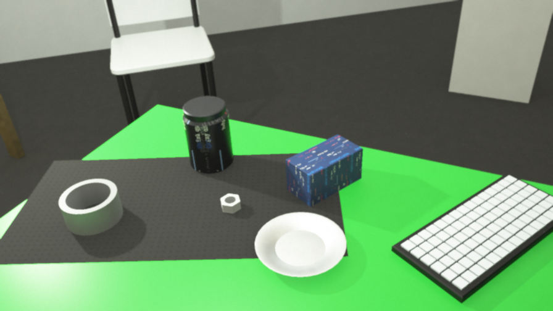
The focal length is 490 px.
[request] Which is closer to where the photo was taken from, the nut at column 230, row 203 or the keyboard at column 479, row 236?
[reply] The keyboard is nearer.
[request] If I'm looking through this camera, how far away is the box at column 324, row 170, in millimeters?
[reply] Somewhere near 847 mm.
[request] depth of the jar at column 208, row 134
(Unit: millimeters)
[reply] It's roughly 911 mm from the lens.
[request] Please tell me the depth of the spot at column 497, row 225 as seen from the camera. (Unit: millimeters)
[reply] Estimated at 785 mm.
